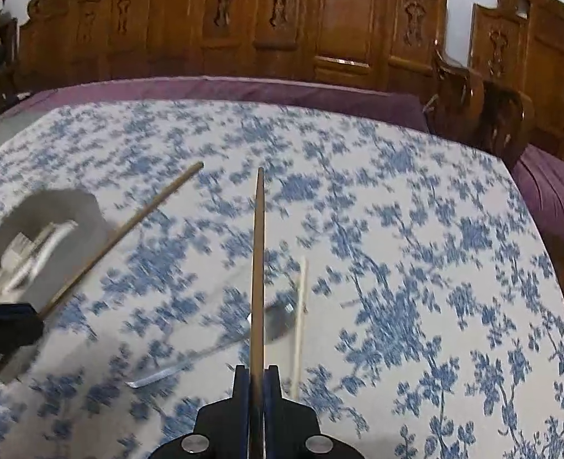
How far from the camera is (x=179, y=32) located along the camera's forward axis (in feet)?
3.95

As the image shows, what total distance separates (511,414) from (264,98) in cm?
100.2

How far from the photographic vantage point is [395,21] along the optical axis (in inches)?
39.96

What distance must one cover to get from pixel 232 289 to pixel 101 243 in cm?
15.6

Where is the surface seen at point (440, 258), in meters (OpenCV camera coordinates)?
(0.174, 0.025, 0.345)

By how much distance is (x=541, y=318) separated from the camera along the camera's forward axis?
28.7 cm

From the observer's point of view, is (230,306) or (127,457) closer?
(127,457)

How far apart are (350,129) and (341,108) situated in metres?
0.44

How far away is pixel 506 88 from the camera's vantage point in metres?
0.64

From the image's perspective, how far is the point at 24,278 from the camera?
0.922 feet

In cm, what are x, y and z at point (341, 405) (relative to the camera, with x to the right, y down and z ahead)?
(4.5, 12.4, 22.0)

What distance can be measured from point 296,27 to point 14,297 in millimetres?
1227

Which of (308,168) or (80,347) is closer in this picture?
(80,347)

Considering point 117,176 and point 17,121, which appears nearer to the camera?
point 117,176

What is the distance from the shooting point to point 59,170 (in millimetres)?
473

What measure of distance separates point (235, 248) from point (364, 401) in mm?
191

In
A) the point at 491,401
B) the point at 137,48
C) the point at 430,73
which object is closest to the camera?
the point at 491,401

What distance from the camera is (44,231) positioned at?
13.89 inches

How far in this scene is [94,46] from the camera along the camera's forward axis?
128.8cm

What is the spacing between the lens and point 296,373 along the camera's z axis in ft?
0.77

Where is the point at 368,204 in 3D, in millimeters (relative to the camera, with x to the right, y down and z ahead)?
(105, -33, 408)

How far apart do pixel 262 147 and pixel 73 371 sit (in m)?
0.40

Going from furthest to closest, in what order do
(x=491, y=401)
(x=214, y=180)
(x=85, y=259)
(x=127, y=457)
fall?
(x=214, y=180) → (x=85, y=259) → (x=491, y=401) → (x=127, y=457)
